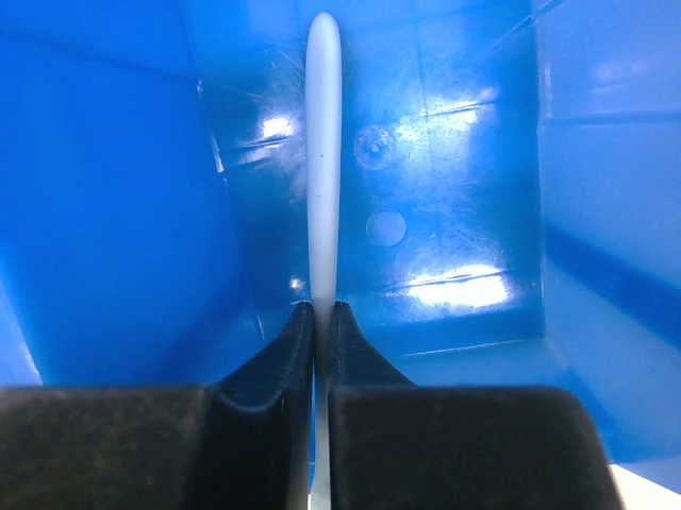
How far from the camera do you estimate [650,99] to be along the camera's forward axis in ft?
0.31

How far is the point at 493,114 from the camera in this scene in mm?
158

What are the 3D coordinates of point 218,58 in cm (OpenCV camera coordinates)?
(-4.7, -7.5, 15.7)

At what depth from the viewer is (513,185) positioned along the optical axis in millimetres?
165

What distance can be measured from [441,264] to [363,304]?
0.04 metres

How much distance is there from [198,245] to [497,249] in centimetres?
11.8

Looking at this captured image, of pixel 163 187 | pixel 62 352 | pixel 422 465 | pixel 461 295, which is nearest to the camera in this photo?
pixel 422 465

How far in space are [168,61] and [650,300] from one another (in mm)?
160

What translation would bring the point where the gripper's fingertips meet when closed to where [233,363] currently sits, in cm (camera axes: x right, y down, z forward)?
(-3.5, 2.0, 0.5)

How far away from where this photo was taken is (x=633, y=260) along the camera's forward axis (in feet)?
0.36

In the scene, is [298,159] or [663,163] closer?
[663,163]

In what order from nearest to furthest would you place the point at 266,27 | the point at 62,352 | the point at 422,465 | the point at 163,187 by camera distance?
the point at 422,465
the point at 62,352
the point at 163,187
the point at 266,27

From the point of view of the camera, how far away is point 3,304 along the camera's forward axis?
0.07m

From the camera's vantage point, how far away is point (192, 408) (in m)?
0.04

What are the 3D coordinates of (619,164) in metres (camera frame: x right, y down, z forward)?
(0.074, -0.025, 0.111)

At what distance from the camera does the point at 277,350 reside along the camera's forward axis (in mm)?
99

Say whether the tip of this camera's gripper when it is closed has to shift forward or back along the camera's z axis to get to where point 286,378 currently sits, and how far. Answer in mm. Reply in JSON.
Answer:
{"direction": "back", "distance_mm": 67}

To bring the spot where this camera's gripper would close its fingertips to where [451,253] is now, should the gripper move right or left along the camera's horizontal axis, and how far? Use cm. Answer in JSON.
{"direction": "right", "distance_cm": 5.1}

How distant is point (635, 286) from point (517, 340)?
3.08 inches

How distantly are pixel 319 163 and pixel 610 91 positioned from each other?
85mm

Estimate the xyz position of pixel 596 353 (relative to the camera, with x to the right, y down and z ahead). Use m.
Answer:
(0.085, 0.032, 0.139)

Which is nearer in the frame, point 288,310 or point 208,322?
point 208,322

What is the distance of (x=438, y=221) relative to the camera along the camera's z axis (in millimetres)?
171

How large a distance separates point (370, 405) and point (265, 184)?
0.482ft

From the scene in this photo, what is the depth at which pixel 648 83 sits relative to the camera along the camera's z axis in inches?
3.75

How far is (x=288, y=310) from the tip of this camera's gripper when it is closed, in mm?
41

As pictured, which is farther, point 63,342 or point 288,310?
point 288,310
